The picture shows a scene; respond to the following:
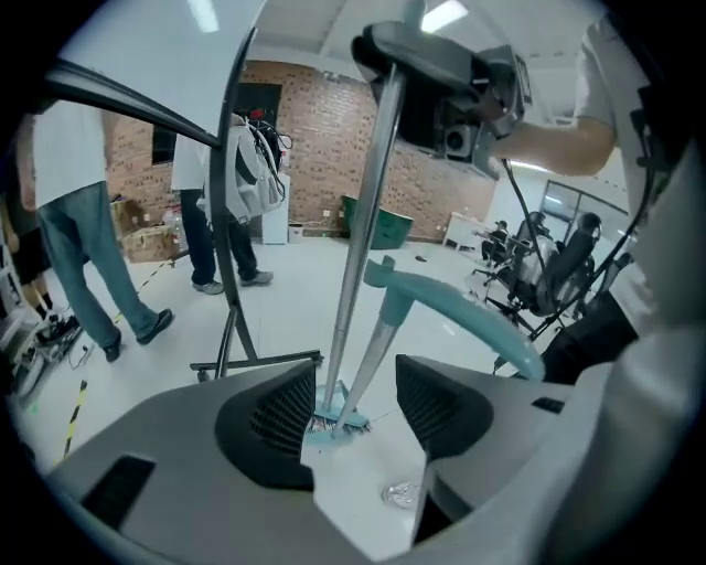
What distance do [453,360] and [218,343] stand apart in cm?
121.4

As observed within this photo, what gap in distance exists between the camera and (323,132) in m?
1.64

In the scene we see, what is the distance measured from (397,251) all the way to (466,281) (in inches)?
40.50

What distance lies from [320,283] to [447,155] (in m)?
1.19

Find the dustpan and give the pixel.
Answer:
(447, 306)

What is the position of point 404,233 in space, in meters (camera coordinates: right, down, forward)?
(0.752, -0.699, 2.334)

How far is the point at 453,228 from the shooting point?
3.28m

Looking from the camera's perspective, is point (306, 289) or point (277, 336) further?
point (306, 289)

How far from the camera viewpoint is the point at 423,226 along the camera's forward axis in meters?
3.05

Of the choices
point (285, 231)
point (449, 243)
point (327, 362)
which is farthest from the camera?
point (449, 243)

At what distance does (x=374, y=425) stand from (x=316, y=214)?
2.30m

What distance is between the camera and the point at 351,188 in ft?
7.11

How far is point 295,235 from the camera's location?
1.92 m

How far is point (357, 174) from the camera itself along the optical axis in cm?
209.8

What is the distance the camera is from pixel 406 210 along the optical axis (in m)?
2.71

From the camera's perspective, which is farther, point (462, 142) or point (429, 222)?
point (429, 222)

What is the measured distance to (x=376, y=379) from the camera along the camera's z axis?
0.66 meters

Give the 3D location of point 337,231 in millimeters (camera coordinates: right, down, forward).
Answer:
(-241, -738, 2397)

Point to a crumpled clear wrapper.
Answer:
(399, 493)
